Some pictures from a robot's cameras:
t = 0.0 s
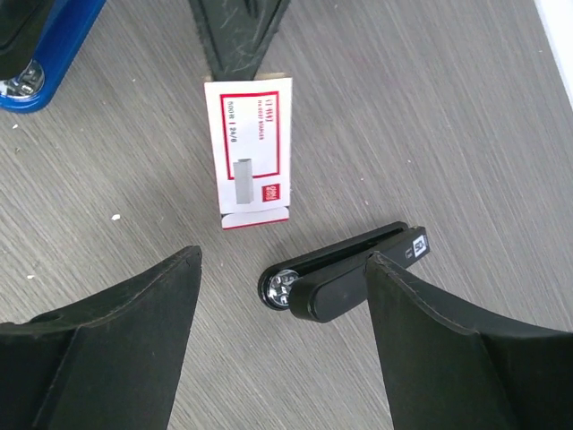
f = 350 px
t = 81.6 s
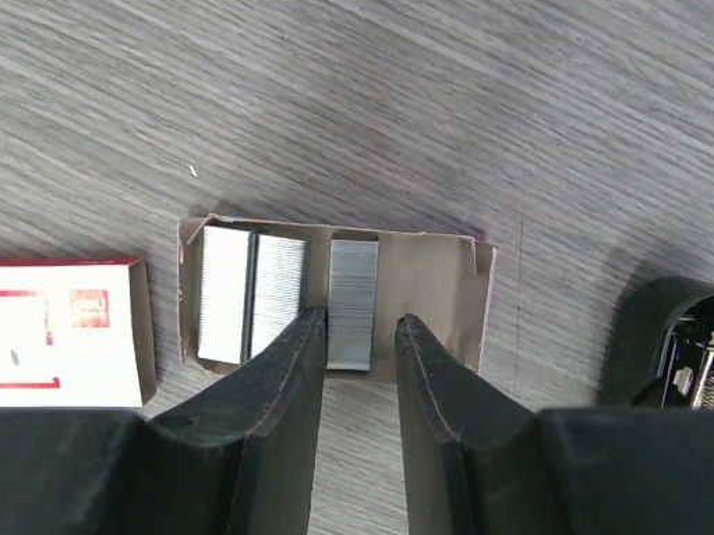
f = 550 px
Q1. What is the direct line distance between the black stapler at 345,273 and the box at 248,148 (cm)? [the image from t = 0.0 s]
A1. 11.6

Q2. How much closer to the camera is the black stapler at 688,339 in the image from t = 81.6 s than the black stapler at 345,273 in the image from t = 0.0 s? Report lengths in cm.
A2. 10.9

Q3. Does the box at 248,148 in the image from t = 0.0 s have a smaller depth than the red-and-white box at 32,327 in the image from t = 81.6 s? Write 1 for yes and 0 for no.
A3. 0

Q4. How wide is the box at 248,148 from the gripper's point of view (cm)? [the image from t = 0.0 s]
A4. 3.7

